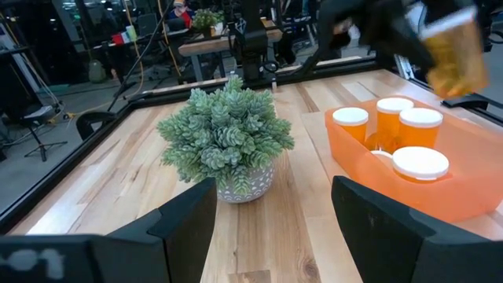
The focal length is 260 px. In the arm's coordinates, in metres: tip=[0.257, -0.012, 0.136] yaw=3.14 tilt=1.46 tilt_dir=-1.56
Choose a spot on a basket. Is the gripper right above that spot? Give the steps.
Basket: pixel (409, 192)
Spot straight below the gripper: below the picture
Gap right in the picture ≈ 0.118 m
Gap up in the picture ≈ 0.097 m
Picture right, in the arm's axes = (cos(yaw), sin(yaw)) = (cos(3.14), sin(3.14)) = (-1.000, 0.002)
Picture up, in the arm's axes = (-sin(yaw), cos(yaw)) = (-0.002, -1.000)
Move = gap right · picture right + gap up · picture up = 0.118 · (-1.000, 0.002) + 0.097 · (-0.002, -1.000) = (-0.118, -0.097) m
New position = tip + move = (0.257, -0.012) + (-0.118, -0.097) = (0.139, -0.109) m
Length of the move = √((-0.118)² + (-0.097)²) = 0.153 m
Lined up (within 0.02 m)? 0.153 ≥ 0.02, so no
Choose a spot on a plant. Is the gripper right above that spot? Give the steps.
Plant: pixel (224, 141)
Spot straight below the gripper: below the picture
Gap right in the picture ≈ -0.046 m
Gap up in the picture ≈ 0.141 m
Picture right, in the arm's axes = (cos(yaw), sin(yaw)) = (cos(3.14), sin(3.14)) = (-1.000, 0.002)
Picture up, in the arm's axes = (-sin(yaw), cos(yaw)) = (-0.002, -1.000)
Move = gap right · picture right + gap up · picture up = -0.046 · (-1.000, 0.002) + 0.141 · (-0.002, -1.000) = (0.046, -0.141) m
New position = tip + move = (0.257, -0.012) + (0.046, -0.141) = (0.303, -0.153) m
Length of the move = √(0.046² + (-0.141)²) = 0.148 m
Lined up (within 0.02 m)? 0.148 ≥ 0.02, so no
